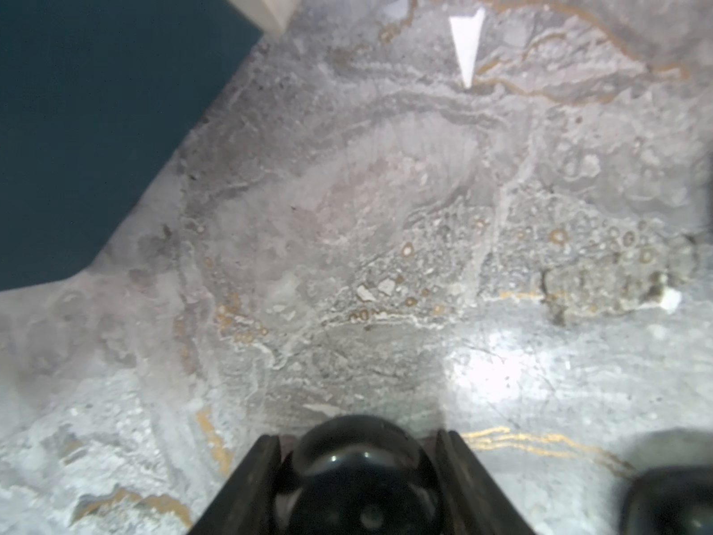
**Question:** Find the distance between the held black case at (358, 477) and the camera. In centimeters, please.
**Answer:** Depth: 7 centimeters.

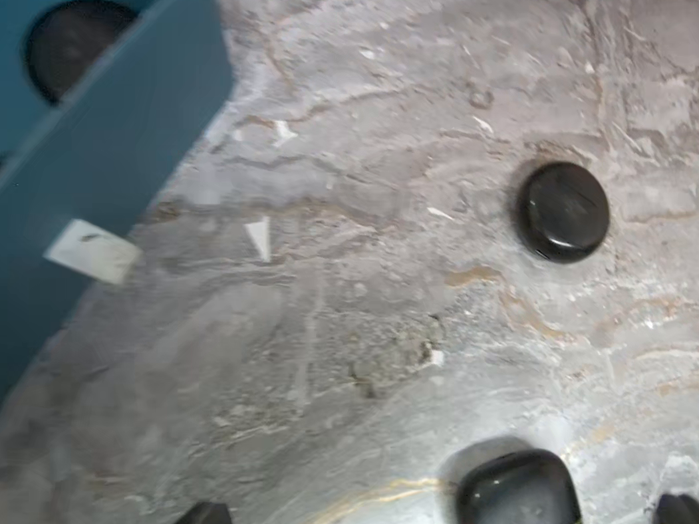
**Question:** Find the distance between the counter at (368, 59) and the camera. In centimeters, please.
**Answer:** Depth: 23 centimeters.

